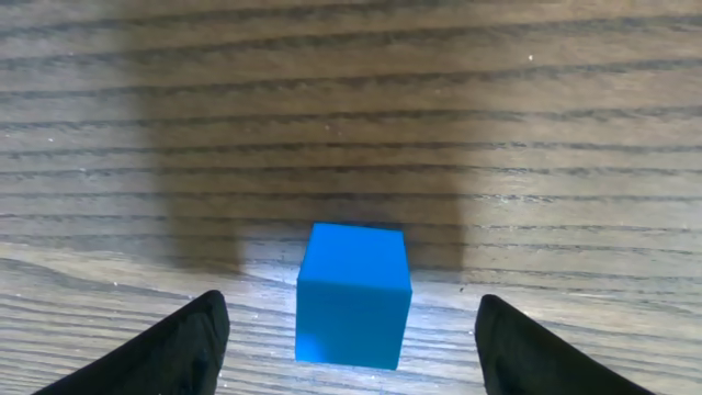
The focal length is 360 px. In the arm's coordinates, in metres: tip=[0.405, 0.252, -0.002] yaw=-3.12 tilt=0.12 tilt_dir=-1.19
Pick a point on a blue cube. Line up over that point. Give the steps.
Blue cube: at (353, 290)
Where the gripper would land: (350, 311)
Error right in the picture ≈ 0.001 m
Error up in the picture ≈ 0.017 m
Picture right, in the arm's axes = (cos(yaw), sin(yaw)) = (cos(-3.12), sin(-3.12)) = (-1.000, -0.022)
Picture up, in the arm's axes = (-sin(yaw), cos(yaw)) = (0.022, -1.000)
Move = error right · picture right + error up · picture up = 0.001 · (-1.000, -0.022) + 0.017 · (0.022, -1.000) = (-0.001, -0.017) m
Target = tip + move = (0.405, 0.252) + (-0.001, -0.017) = (0.404, 0.235) m
Length of the move = √((-0.001)² + (-0.017)²) = 0.017 m
Lined up before moving (within 0.02 m)? 0.017 < 0.02, so yes
